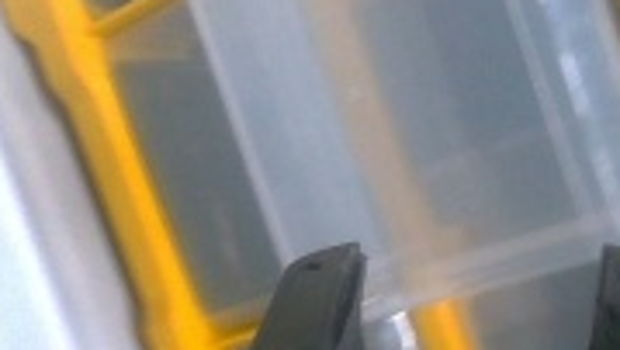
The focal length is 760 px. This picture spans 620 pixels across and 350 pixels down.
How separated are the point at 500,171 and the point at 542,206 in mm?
16

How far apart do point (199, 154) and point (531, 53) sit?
121mm

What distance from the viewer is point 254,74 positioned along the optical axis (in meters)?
0.254

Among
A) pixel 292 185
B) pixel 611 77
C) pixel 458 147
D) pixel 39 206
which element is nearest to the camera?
pixel 611 77

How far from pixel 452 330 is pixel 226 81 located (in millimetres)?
110

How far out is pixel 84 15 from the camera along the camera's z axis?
0.942ft

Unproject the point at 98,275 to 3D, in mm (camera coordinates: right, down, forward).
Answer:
(-76, 37, 284)

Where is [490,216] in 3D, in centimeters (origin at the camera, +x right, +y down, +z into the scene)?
(5.5, 1.3, 22.6)

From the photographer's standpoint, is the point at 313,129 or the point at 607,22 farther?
the point at 313,129

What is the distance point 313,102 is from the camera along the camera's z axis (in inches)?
9.55

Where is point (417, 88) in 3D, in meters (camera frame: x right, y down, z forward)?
(0.033, -0.026, 0.233)

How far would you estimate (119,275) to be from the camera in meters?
0.292

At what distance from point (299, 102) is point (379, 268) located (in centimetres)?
5.8

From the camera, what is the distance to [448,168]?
23.1 cm

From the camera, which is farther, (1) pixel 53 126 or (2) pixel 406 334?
(1) pixel 53 126

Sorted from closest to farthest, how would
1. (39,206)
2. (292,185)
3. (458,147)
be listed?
(458,147) < (292,185) < (39,206)

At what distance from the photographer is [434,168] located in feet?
0.763

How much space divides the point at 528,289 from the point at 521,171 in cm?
3.6

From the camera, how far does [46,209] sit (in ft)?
0.906

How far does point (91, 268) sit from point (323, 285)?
20.4 cm

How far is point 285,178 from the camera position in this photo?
25.0cm

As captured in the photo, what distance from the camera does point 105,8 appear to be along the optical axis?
0.286 meters

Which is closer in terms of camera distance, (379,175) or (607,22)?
(607,22)
